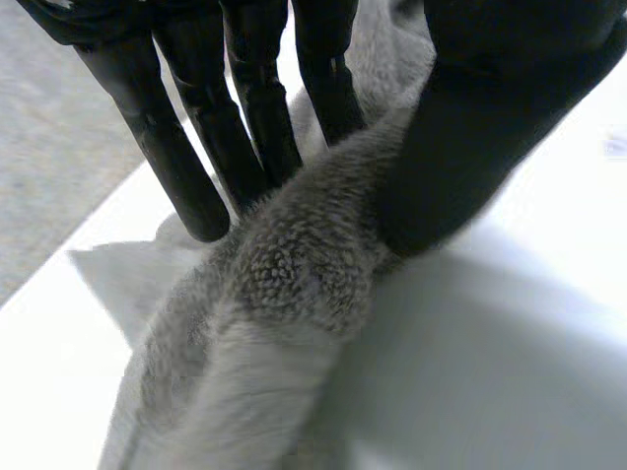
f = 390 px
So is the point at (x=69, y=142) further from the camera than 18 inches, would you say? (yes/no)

yes

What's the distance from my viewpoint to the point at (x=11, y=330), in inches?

17.5 inches

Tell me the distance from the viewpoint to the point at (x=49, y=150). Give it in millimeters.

583 millimeters

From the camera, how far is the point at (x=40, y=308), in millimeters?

428 millimeters

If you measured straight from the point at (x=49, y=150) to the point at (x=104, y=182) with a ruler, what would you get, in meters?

0.086 meters

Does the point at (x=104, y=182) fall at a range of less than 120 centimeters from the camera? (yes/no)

yes

